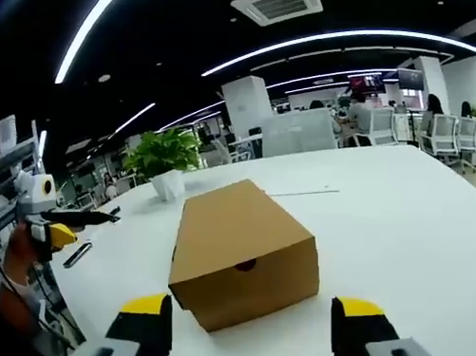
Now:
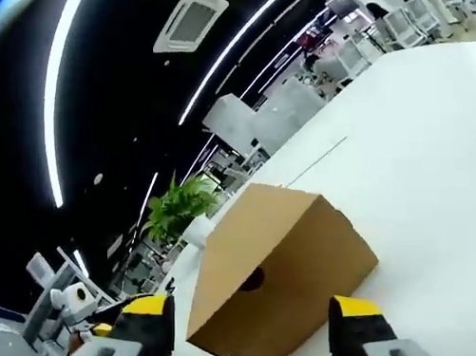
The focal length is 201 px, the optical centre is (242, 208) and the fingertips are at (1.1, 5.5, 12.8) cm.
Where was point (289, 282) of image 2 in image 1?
[265, 277]
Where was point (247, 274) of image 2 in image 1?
[244, 260]
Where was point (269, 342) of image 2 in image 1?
[228, 313]
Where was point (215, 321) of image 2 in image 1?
[198, 280]
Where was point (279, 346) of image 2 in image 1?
[232, 319]
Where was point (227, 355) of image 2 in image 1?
[188, 309]
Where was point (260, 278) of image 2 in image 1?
[251, 266]
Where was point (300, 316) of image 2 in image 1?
[259, 303]
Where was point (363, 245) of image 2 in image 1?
[317, 278]
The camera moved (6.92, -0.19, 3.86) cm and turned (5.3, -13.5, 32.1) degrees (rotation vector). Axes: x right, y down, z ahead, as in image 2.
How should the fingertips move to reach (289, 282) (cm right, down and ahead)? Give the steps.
Match in image 1: (265, 277)
Lens distortion: small
Corrected for the turn = (265, 277) rotated by (-5.3, 13.5, -32.1) degrees = (358, 264)
Parallax in x = 358 - 289 = 69 px
Pixels from centre = 358 - 242 = 116 px
Depth = (focal length · move right - pixels from centre · move ahead) / parallax = (201 · 6.92 - 116 · 3.86) / 69 = (1390.92 - 447.76) / 69 = 943.16 / 69 = 13.7 cm
Right of the camera ≈ 3.4 cm
Down from the camera ≈ 5.4 cm
Offset = (right, down, depth) - fingertips = (3.4, 5.4, 13.7) - (1.1, 5.5, 12.8) = (2.3, -0.1, 0.9) cm
Between the fingers? maybe
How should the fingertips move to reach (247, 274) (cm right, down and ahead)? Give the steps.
Match in image 1: (244, 260)
Lens distortion: small
Corrected for the turn = (244, 260) rotated by (-5.3, 13.5, -32.1) degrees = (326, 259)
Parallax in x = 326 - 247 = 79 px
Pixels from centre = 326 - 242 = 84 px
Depth = (focal length · move right - pixels from centre · move ahead) / parallax = (201 · 6.92 - 84 · 3.86) / 79 = (1390.92 - 324.24) / 79 = 1066.68 / 79 = 13.5 cm
Right of the camera ≈ 0.3 cm
Down from the camera ≈ 4.6 cm
Offset = (right, down, depth) - fingertips = (0.3, 4.6, 13.5) - (1.1, 5.5, 12.8) = (-0.8, -0.9, 0.7) cm
Between the fingers? maybe
